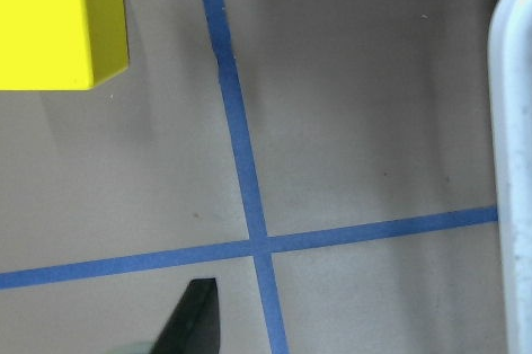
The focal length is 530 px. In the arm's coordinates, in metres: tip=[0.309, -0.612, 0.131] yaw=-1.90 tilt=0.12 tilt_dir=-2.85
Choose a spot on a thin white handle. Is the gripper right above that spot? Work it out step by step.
Thin white handle: at (519, 191)
Spot straight below the gripper: (340, 123)
Error right in the image ~ 0.037 m
Error up in the image ~ 0.025 m, ignoring height (the point only appears below the landing spot because of the viewpoint)
Image right, in the arm's axes = (cos(yaw), sin(yaw)) = (cos(-1.90), sin(-1.90)) = (-0.323, -0.946)
Image up, in the arm's axes = (-sin(yaw), cos(yaw)) = (0.946, -0.323)
Move = error right * image right + error up * image up = 0.037 * (-0.323, -0.946) + 0.025 * (0.946, -0.323) = (0.012, -0.043) m
New position = tip + move = (0.309, -0.612) + (0.012, -0.043) = (0.321, -0.655) m
Distance to move = sqrt(0.012**2 + (-0.043)**2) = 0.045 m
Lined up (within 0.02 m)? 0.045 >= 0.02, so no
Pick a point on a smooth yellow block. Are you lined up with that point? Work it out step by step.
Smooth yellow block: at (44, 26)
Spot straight below the gripper: (340, 123)
Error right in the image ~ -0.118 m
Error up in the image ~ 0.060 m
Image right, in the arm's axes = (cos(yaw), sin(yaw)) = (cos(-1.90), sin(-1.90)) = (-0.323, -0.946)
Image up, in the arm's axes = (-sin(yaw), cos(yaw)) = (0.946, -0.323)
Move = error right * image right + error up * image up = -0.118 * (-0.323, -0.946) + 0.060 * (0.946, -0.323) = (0.095, 0.092) m
New position = tip + move = (0.309, -0.612) + (0.095, 0.092) = (0.404, -0.520) m
Distance to move = sqrt(0.095**2 + 0.092**2) = 0.132 m
Lined up (within 0.02 m)? 0.132 >= 0.02, so no
